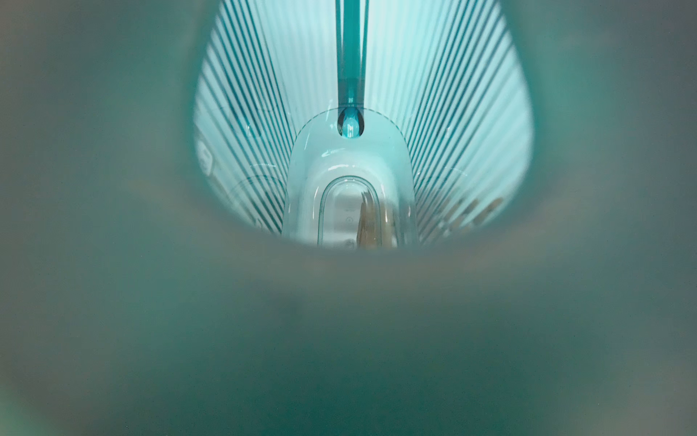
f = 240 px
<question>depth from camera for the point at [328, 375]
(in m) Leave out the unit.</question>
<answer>0.051</answer>
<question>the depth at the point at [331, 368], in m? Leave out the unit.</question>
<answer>0.051</answer>
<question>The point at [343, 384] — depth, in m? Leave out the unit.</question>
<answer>0.056</answer>
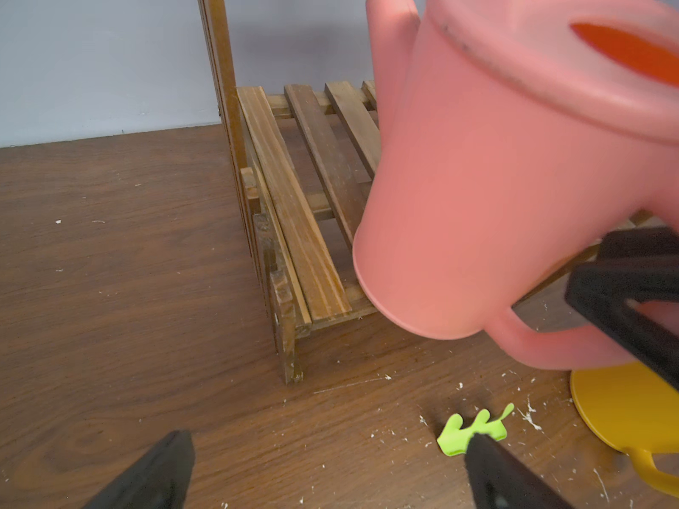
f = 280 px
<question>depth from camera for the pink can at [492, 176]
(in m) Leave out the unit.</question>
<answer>0.081</answer>
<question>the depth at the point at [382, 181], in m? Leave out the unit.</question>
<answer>0.117</answer>
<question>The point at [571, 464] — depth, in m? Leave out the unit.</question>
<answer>0.293</answer>
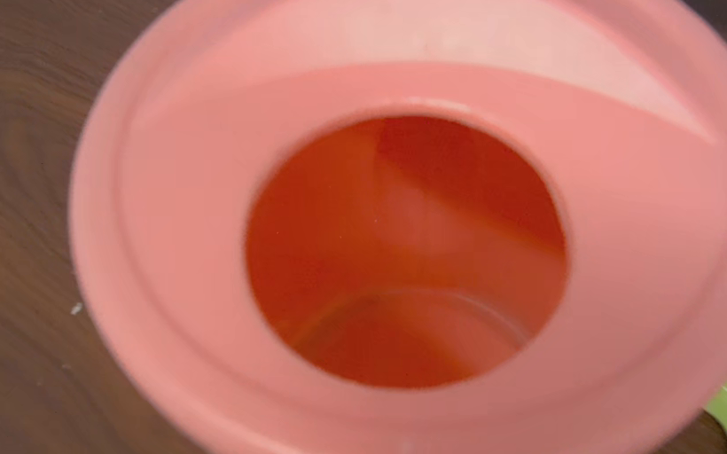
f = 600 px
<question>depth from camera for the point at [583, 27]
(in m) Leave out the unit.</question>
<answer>0.087</answer>
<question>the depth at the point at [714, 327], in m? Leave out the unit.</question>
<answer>0.063</answer>
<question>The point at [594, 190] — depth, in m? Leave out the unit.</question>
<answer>0.077</answer>
